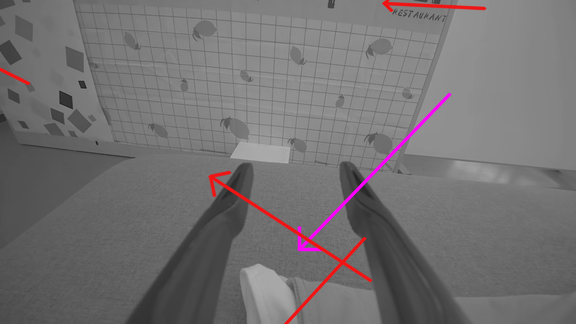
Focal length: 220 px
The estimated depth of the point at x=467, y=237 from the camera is 27 cm.
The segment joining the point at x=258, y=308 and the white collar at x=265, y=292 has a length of 1 cm.
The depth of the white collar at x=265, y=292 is 16 cm.
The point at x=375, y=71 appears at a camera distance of 76 cm.
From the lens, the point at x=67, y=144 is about 102 cm away.
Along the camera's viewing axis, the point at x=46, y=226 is 25 cm out.
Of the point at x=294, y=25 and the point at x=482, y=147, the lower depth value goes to the point at x=294, y=25.
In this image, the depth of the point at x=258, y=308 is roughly 15 cm.
